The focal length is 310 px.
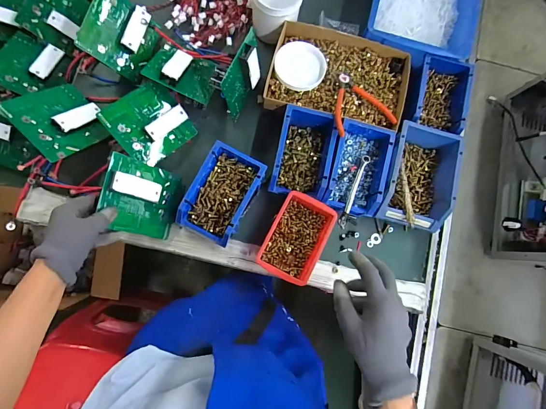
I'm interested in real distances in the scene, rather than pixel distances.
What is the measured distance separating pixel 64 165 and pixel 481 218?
0.839 metres

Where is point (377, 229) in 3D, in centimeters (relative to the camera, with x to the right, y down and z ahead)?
(20.7, 5.0, 60.4)

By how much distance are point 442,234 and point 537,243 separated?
15.2cm

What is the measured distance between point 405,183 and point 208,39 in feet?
1.598

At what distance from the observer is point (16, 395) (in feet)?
1.089

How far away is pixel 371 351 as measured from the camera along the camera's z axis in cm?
34.2

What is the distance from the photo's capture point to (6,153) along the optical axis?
611 millimetres

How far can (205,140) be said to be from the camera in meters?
0.612

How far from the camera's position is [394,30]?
2.105ft

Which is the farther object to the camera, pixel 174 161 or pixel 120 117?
pixel 174 161

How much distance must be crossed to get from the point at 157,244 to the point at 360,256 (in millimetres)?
357

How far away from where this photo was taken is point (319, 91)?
0.592m

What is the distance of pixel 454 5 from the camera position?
0.665m

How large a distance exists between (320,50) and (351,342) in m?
0.526

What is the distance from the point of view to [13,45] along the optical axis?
60.1cm

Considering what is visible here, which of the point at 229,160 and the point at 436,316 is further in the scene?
the point at 436,316

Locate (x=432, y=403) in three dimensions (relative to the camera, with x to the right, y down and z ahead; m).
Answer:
(0.304, 0.379, 0.580)

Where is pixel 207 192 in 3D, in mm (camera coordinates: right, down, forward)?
(-116, -21, 542)

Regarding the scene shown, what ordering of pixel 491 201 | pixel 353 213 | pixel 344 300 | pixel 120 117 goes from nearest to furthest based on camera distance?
pixel 344 300 → pixel 120 117 → pixel 353 213 → pixel 491 201

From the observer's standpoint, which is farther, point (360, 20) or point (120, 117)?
point (360, 20)

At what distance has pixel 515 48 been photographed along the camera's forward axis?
712 millimetres

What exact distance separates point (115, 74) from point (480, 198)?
31.56 inches

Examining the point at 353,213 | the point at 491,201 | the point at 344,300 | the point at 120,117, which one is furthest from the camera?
the point at 491,201
